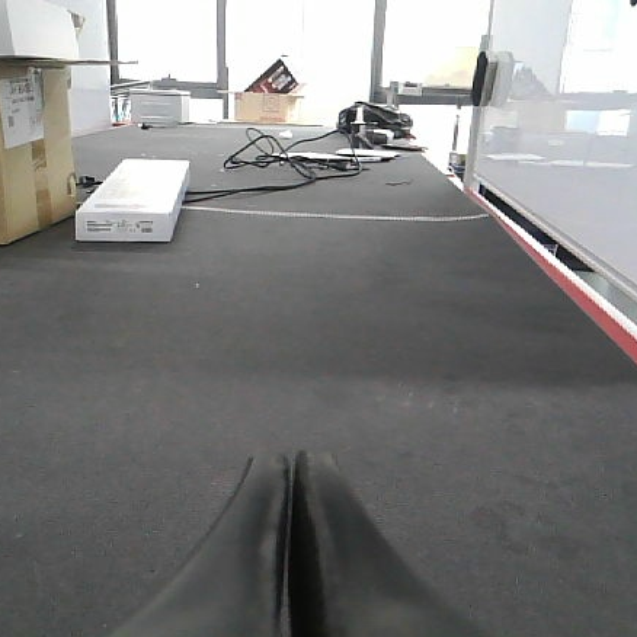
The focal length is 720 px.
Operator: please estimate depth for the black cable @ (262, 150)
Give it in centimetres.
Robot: roughly 222.1 centimeters
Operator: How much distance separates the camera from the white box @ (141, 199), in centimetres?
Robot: roughly 113.4 centimeters
